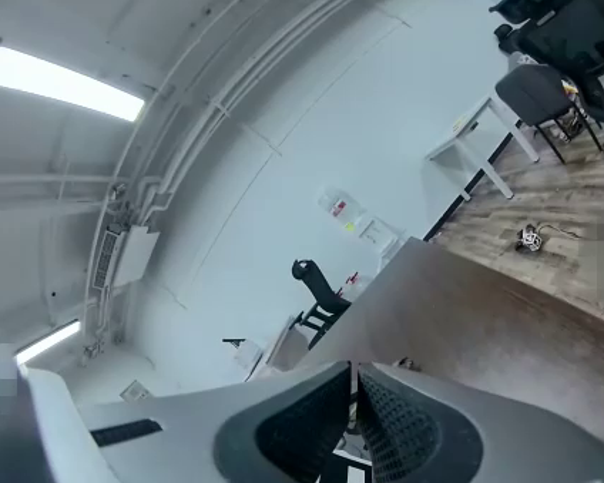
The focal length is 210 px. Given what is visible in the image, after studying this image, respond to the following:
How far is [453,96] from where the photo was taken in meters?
1.865

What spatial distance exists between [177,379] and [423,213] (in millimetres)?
4789

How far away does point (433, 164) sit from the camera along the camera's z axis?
2.014 meters

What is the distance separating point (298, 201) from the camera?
2463mm

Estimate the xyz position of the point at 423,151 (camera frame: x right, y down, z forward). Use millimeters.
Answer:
(1291, -1031, 2057)

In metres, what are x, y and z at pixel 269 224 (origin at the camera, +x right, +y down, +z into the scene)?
(-0.374, -0.199, 2.578)

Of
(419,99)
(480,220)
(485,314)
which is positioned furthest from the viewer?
(419,99)

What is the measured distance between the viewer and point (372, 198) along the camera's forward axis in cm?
226.1

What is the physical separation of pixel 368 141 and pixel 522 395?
2.489m

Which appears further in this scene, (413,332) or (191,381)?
(191,381)

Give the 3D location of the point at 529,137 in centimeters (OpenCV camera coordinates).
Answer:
(230.0, -121.2, 139.3)

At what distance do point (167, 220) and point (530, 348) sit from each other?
3.525 m

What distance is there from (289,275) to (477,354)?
8.066 feet

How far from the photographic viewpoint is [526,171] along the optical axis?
1.205 meters

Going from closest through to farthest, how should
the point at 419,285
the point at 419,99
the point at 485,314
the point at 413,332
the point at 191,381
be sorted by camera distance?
the point at 485,314 < the point at 413,332 < the point at 419,285 < the point at 419,99 < the point at 191,381

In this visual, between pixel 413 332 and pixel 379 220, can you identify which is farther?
pixel 379 220

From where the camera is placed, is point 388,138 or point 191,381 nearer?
point 388,138

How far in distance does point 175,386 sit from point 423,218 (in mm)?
4973

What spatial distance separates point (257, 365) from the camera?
2093 mm

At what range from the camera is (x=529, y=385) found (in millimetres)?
97

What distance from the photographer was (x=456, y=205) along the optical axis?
6.679 feet

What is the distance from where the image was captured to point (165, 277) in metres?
3.069

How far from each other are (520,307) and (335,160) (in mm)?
2363
